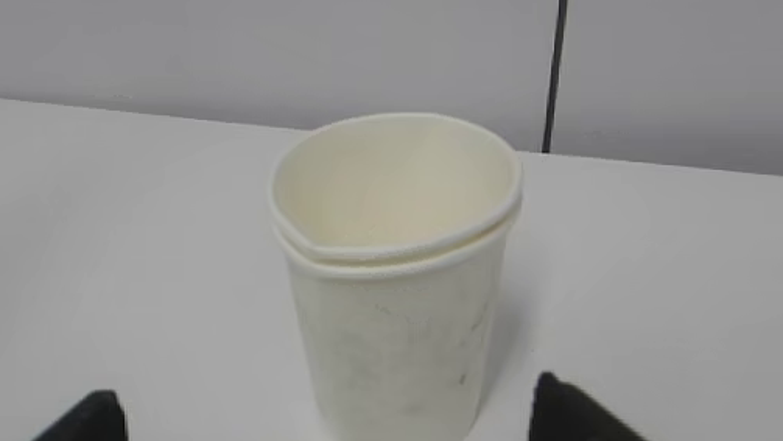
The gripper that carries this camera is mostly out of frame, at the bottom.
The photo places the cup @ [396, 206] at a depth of 24 cm.
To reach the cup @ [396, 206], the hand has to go right.
